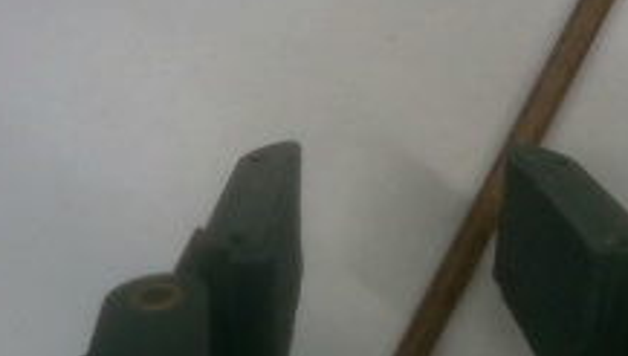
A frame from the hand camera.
### Does the chopstick at x=542, y=105 fall at a range of less than 9 inches from the camera? Reply YES or NO.
YES.

### Say whether the spot at x=606, y=296 sits closer to the lens than the spot at x=496, y=311 does. Reply YES or NO.
YES.

### From the camera, how far is the spot at x=232, y=270 in inches?
The spot at x=232, y=270 sits about 2.8 inches away.

### How much further away from here is the spot at x=62, y=44 than the spot at x=464, y=305 in inches?
The spot at x=62, y=44 is 1.1 inches farther back.

### I'd like the distance from the camera to the spot at x=183, y=206. Use inches.
Roughly 5.3 inches from the viewpoint.

### Let me know the depth of the spot at x=450, y=227. Use inches.
Around 4.9 inches.

